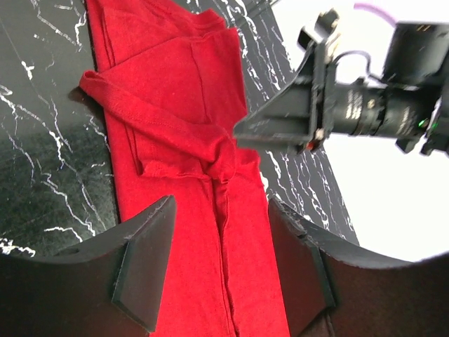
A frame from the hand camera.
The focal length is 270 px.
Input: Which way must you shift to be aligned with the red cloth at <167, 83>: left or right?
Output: Left.
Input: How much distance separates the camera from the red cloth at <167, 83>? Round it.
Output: About 13 inches.
